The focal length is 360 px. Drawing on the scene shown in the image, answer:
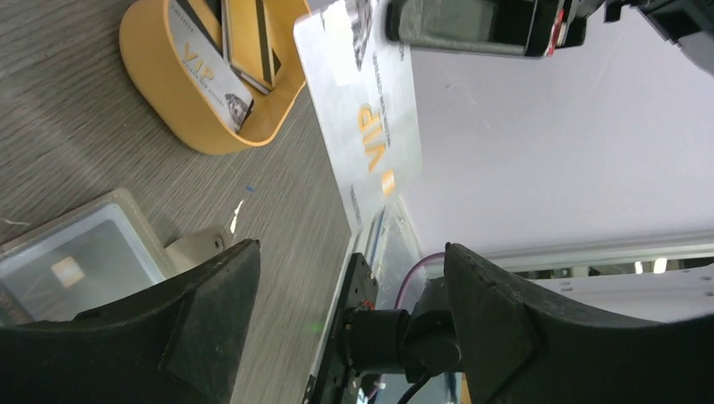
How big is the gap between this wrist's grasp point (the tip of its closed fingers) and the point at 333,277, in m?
0.245

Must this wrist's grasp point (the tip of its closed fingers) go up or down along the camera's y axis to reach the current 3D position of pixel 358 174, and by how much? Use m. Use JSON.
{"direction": "up", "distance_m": 0.029}

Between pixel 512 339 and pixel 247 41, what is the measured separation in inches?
11.56

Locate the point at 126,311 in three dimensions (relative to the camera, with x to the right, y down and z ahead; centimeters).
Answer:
(-4.7, 2.2, 7.3)

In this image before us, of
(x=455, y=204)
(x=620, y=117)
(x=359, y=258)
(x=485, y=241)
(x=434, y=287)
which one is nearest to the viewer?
(x=434, y=287)

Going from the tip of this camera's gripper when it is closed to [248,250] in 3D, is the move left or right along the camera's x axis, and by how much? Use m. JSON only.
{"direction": "left", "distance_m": 0.037}

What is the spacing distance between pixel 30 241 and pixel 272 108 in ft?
0.581

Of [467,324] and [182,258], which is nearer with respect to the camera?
[467,324]

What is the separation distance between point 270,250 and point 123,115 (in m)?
0.144

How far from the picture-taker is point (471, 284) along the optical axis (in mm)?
112

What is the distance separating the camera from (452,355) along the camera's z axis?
0.982 feet

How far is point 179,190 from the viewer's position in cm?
22.3

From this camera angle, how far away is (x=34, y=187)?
0.506ft

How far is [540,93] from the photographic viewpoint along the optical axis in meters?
0.480

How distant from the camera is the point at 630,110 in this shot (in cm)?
46.9

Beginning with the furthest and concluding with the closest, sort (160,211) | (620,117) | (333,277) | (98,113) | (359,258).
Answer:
1. (620,117)
2. (359,258)
3. (333,277)
4. (160,211)
5. (98,113)

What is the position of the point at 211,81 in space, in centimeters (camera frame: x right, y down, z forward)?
(-9.9, -8.4, 24.7)

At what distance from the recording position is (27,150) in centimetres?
15.4

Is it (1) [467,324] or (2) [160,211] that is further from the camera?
(2) [160,211]

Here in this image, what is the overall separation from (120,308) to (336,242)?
1.089ft

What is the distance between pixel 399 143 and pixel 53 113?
158 millimetres

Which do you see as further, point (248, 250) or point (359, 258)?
point (359, 258)

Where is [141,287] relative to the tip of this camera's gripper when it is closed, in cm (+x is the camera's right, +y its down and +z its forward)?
(-10.4, 2.3, 3.0)

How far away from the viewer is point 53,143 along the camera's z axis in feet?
0.535

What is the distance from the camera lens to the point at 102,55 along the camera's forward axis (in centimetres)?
19.0

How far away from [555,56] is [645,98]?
0.129 metres

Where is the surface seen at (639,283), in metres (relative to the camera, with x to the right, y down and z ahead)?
(0.222, 0.062, 0.282)
